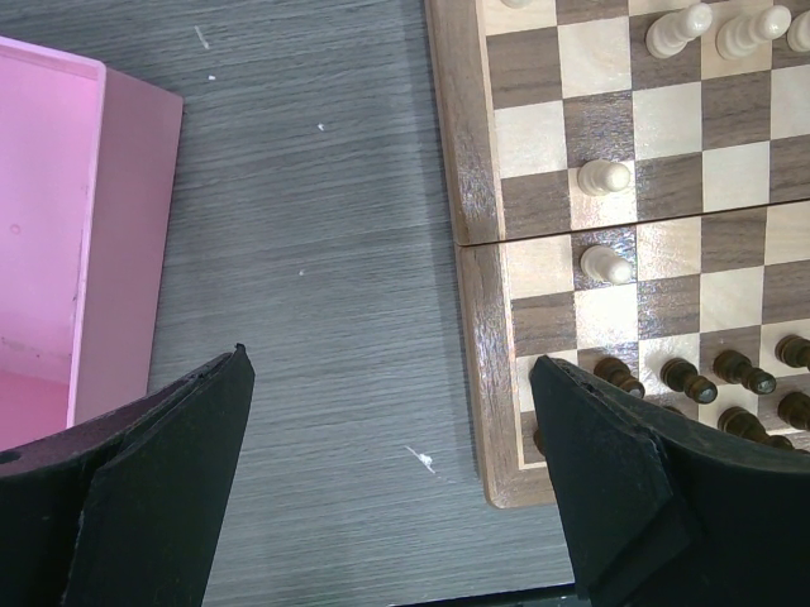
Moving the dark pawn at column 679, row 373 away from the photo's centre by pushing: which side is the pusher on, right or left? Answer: left
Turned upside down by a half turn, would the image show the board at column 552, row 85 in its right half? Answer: no
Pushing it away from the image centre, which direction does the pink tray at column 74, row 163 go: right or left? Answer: left
